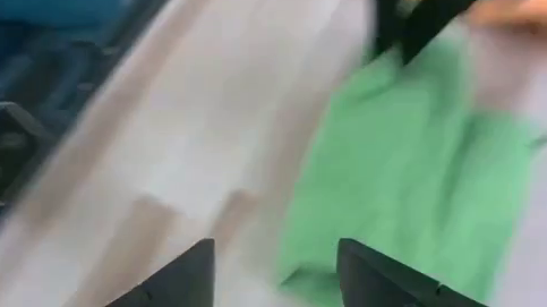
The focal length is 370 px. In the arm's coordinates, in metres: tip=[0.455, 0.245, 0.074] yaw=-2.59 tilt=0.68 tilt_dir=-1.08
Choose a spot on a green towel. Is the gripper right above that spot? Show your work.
Green towel: pixel (399, 175)
Spot straight below the gripper: (253, 275)
Error right in the picture ≈ 0.083 m
Error up in the picture ≈ 0.057 m
Picture right, in the arm's axes = (cos(yaw), sin(yaw)) = (cos(-2.59), sin(-2.59)) = (-0.852, -0.524)
Picture up, in the arm's axes = (-sin(yaw), cos(yaw)) = (0.524, -0.852)
Move = error right · picture right + error up · picture up = 0.083 · (-0.852, -0.524) + 0.057 · (0.524, -0.852) = (-0.041, -0.092) m
Goal = tip + move = (0.455, 0.245) + (-0.041, -0.092) = (0.414, 0.153) m
Distance to move = √((-0.041)² + (-0.092)²) = 0.101 m
Lined up (within 0.02 m)? 0.101 ≥ 0.02, so no
